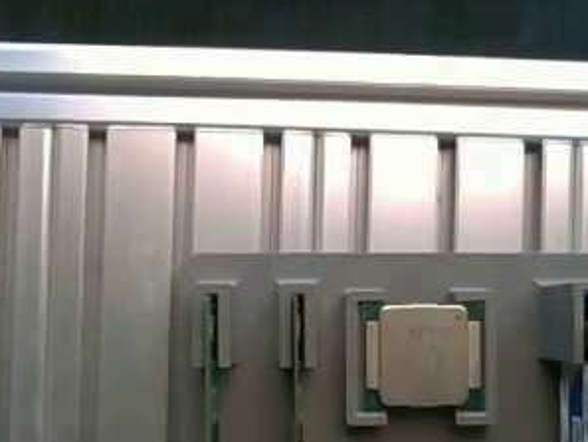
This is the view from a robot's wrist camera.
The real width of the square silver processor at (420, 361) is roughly 2 inches.
